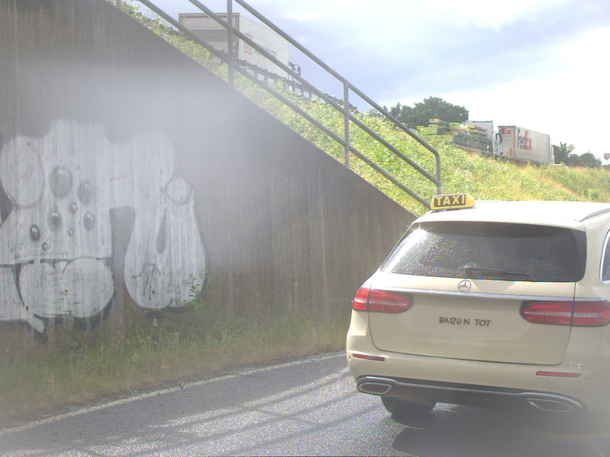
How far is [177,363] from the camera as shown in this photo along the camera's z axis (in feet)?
37.5

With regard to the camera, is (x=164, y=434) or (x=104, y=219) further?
(x=104, y=219)

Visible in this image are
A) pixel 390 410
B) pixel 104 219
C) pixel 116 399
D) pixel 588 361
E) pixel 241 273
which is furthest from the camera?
pixel 241 273

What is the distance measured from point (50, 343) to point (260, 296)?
325cm

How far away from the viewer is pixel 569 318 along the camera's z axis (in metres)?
7.26

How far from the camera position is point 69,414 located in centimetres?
884

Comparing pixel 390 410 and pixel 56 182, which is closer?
pixel 390 410

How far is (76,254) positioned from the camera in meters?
12.6

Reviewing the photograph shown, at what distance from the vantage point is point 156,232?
1357 cm

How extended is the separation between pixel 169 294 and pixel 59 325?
5.48 ft

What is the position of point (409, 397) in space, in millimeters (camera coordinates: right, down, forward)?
(611, 984, 7660)

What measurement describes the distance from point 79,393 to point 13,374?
1.59 meters

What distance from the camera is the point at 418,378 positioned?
7.55 m

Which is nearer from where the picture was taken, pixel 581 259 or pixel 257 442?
pixel 581 259

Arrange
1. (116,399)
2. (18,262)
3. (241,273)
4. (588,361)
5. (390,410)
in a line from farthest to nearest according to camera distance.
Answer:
(241,273) → (18,262) → (116,399) → (390,410) → (588,361)

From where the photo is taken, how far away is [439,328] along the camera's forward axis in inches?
300

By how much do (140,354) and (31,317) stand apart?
1.07m

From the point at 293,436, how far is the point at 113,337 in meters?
4.99

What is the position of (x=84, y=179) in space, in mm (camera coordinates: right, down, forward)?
(-2148, -477, 12745)

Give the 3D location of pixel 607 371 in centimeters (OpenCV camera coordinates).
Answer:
(166, 78, 718)

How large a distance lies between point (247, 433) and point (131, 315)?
5163mm

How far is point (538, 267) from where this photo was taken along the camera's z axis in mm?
7520

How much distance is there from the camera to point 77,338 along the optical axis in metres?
12.5
